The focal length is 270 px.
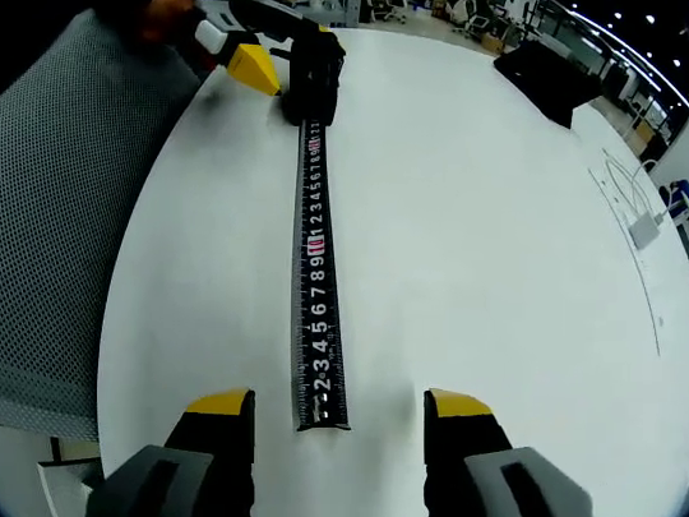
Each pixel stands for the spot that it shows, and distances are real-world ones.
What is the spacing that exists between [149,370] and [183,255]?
0.08m

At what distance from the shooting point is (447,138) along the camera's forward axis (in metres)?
0.25

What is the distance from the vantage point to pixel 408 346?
15.0cm

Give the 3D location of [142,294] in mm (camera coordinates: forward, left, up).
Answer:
(150, 141, -24)

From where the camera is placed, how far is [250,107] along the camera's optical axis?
25.3cm

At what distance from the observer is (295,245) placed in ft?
0.56

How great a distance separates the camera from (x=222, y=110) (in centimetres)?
25.1

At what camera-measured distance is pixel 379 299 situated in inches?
6.41

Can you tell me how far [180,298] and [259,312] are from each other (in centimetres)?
5.7

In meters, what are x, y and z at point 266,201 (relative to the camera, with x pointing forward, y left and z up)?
(0.191, 0.058, 0.043)

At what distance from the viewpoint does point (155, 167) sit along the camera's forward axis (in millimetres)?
206

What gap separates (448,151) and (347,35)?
402mm

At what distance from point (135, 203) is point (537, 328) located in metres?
0.35

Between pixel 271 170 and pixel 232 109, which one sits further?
pixel 232 109

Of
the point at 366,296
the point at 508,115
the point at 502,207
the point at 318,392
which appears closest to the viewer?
the point at 318,392

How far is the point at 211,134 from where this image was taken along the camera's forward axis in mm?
229

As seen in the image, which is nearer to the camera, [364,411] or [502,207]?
[364,411]

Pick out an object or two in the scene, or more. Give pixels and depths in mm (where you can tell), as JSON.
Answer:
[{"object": "case", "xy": [314, 74], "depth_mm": 192}, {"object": "grey mesh chair", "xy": [28, 208]}, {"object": "blade", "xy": [314, 235], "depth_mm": 164}]
